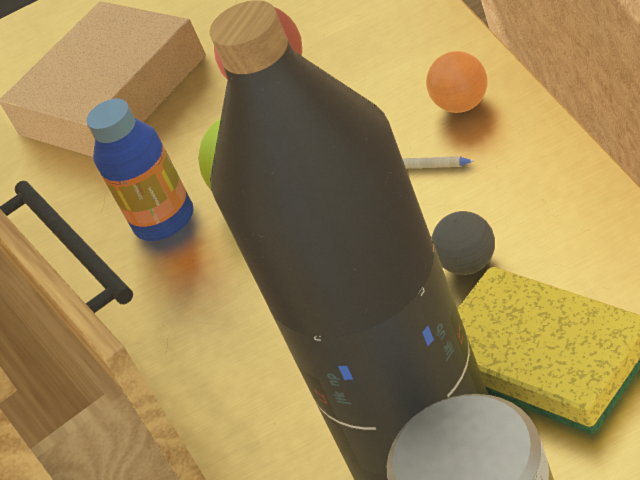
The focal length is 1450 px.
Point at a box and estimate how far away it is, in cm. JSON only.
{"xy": [102, 71], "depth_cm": 112.6}
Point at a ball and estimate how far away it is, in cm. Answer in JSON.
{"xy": [463, 242], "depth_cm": 88.1}
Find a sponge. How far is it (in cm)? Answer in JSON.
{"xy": [551, 348], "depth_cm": 81.5}
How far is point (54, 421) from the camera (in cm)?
90.8
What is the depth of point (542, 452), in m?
0.67
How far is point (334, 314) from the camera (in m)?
0.68
